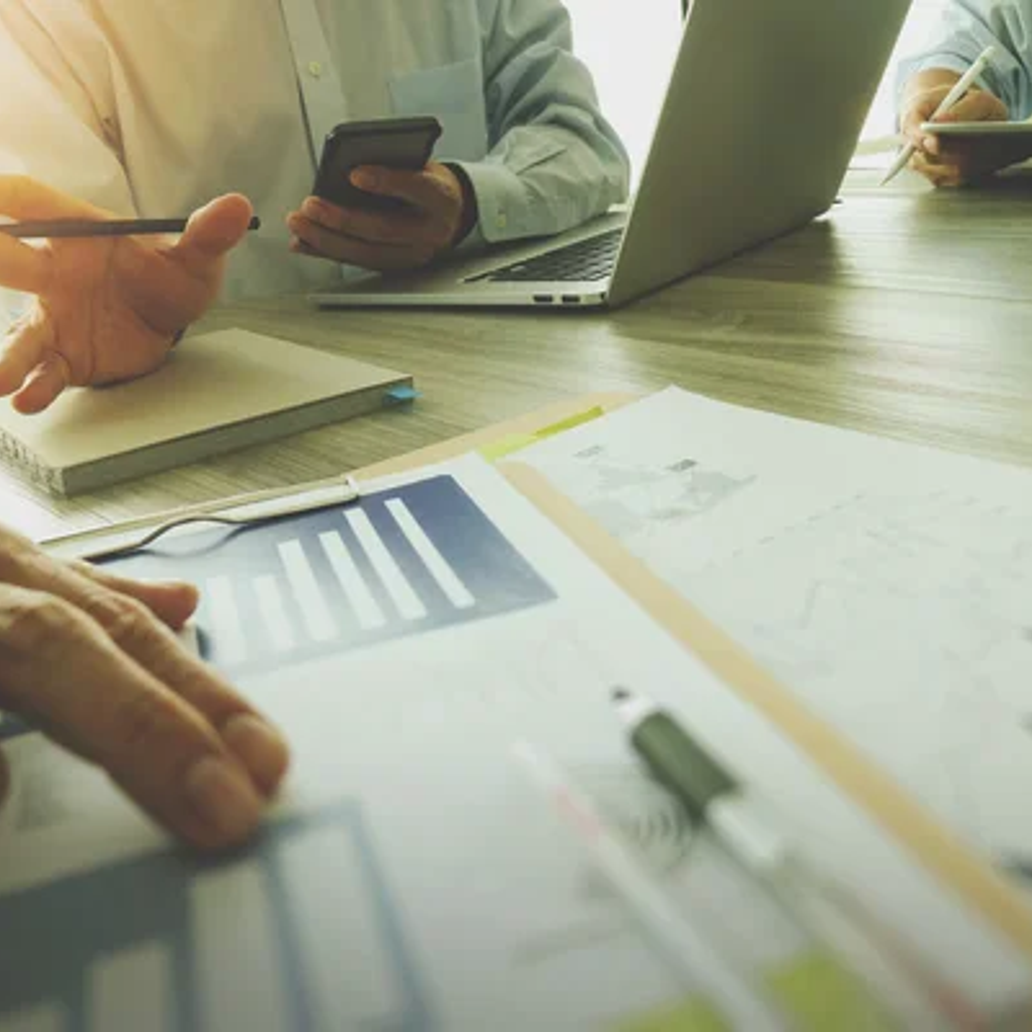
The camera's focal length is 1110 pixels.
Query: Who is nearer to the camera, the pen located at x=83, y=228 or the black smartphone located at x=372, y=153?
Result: pen
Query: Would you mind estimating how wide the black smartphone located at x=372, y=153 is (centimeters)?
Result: 5.7
